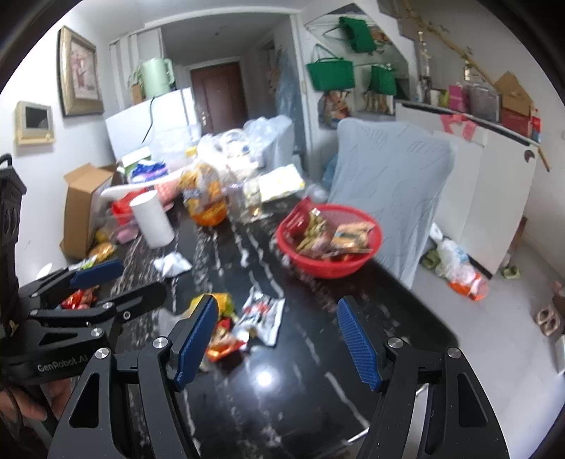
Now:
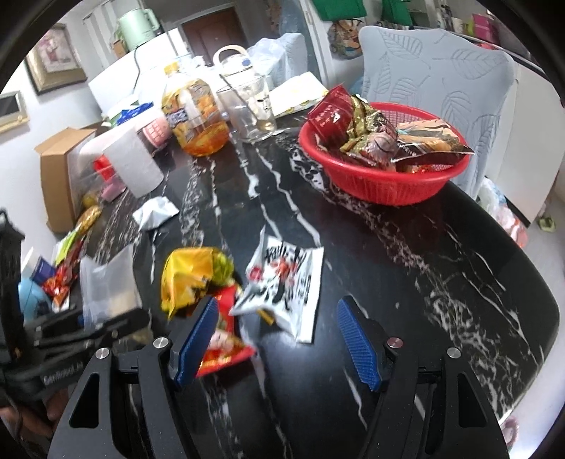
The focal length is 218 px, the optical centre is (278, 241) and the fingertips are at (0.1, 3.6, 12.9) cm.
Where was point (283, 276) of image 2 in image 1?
[261, 312]
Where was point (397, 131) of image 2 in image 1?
[334, 234]
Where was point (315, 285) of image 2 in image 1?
[278, 318]
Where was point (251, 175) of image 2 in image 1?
[243, 249]
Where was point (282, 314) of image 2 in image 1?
[260, 329]
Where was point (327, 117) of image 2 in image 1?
[294, 221]
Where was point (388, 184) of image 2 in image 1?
[323, 268]
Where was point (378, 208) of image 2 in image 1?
[320, 279]
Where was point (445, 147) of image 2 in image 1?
[354, 249]
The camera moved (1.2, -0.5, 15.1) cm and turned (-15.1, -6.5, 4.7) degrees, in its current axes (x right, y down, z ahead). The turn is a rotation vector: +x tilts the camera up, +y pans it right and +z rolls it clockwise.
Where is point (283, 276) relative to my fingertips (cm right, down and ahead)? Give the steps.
Same point in image 1: (261, 312)
Lens distortion: too large to triangulate
Estimated depth ≈ 14.2 cm
Right of the camera = (x - centre x) · depth / focal length = (283 - 278) · 14.2 / 218 = 0.3 cm
Down from the camera = (y - centre y) · depth / focal length = (276 - 241) · 14.2 / 218 = 2.3 cm
Offset = (right, down, depth) - fingertips = (0.3, 2.3, 14.2) - (0.1, 3.6, 12.9) = (0.2, -1.3, 1.3) cm
Would the fingertips close on that exact spot? no
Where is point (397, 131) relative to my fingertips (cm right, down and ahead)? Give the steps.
Same point in image 1: (334, 234)
Lens distortion: too large to triangulate
Estimated depth ≈ 16.1 cm
Right of the camera ≈ 11.1 cm
Down from the camera ≈ -10.2 cm
Offset = (right, down, depth) - fingertips = (11.1, -10.2, 16.1) - (0.1, 3.6, 12.9) = (11.0, -13.8, 3.2) cm
Would the fingertips close on that exact spot? no
